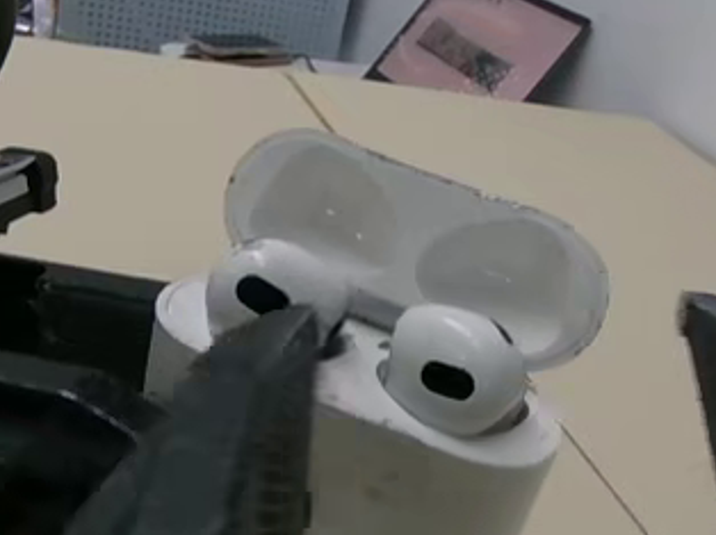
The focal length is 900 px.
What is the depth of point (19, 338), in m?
0.141
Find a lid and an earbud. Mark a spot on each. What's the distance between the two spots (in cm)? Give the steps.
Lid: pixel (416, 237), depth ≈ 11.4 cm
Earbud: pixel (452, 372), depth ≈ 10.5 cm
Gap across the image ≈ 1.6 cm
Depth gap = 11.4 - 10.5 = 0.9 cm
Total distance = sqrt(gap across the image^2 + depth gap^2) = sqrt(1.6^2 + 0.9^2) = 1.8 cm
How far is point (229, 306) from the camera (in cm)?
11.0
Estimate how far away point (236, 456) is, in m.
0.068
